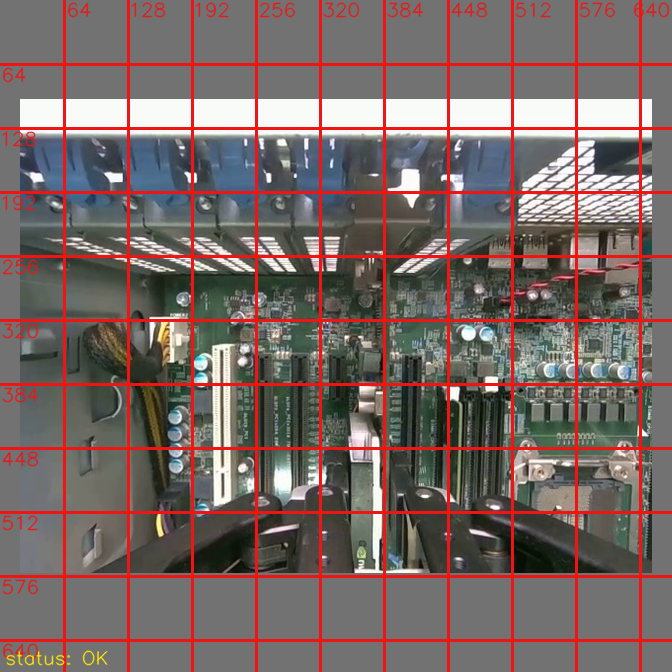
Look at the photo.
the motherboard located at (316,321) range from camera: 0.216 meters.
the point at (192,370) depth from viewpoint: 0.215 meters.
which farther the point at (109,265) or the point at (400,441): The point at (400,441).
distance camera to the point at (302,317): 0.215 meters.
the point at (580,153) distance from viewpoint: 0.102 meters.
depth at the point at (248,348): 0.209 meters.
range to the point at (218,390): 0.204 meters.
